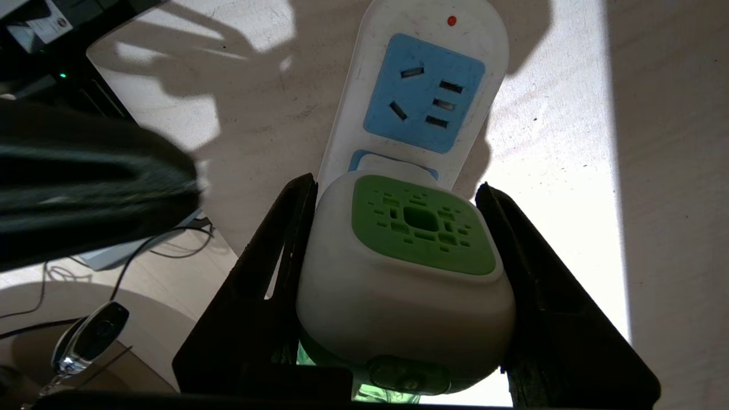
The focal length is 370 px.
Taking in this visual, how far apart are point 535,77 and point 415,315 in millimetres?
117

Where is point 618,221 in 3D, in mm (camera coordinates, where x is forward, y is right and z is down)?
(174, 121, 7)

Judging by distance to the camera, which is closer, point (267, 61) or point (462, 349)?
point (462, 349)

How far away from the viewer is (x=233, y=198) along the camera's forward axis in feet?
0.570

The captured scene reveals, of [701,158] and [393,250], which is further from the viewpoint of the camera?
[701,158]

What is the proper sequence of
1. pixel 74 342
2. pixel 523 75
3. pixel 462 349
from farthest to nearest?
pixel 74 342 > pixel 523 75 > pixel 462 349

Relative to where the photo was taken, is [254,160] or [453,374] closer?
[453,374]

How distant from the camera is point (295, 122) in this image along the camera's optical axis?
155 millimetres

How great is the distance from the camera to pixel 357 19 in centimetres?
14.0

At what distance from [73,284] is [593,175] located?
4.885 ft

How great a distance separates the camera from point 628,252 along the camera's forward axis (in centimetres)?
18.3

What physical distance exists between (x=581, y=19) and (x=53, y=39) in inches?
32.67

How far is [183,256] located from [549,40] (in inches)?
47.62

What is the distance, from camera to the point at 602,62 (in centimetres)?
14.1

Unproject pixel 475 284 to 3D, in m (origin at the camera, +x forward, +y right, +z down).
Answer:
(0.077, 0.023, 0.016)

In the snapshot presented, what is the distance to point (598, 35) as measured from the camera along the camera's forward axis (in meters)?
0.136

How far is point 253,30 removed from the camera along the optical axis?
139mm

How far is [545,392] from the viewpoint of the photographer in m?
0.069

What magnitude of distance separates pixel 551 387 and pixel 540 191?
11.8 centimetres

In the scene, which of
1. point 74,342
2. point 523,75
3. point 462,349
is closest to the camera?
point 462,349

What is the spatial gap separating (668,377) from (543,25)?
244mm

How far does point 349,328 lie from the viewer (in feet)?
0.232

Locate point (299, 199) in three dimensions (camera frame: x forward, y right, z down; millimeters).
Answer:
(110, -20, -2)
